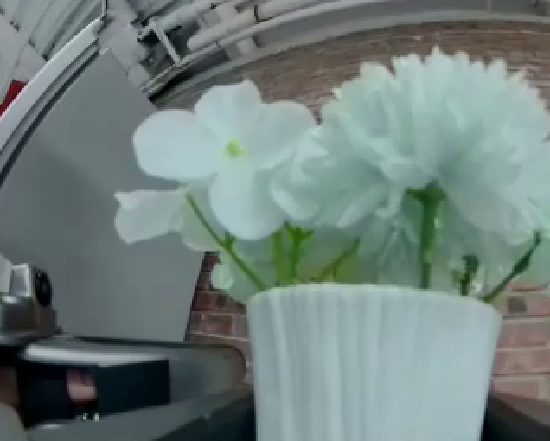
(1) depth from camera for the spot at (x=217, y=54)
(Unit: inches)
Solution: 68.3 in
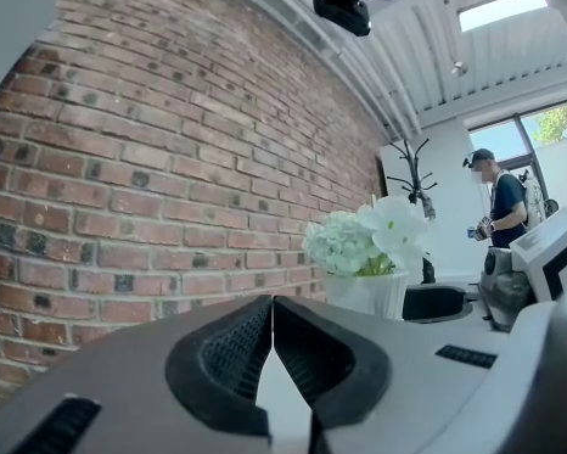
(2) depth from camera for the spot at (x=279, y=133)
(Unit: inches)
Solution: 26.7 in
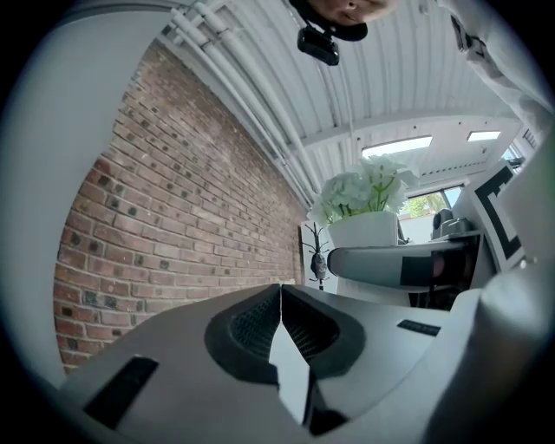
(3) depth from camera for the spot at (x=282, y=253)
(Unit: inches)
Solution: 55.5 in
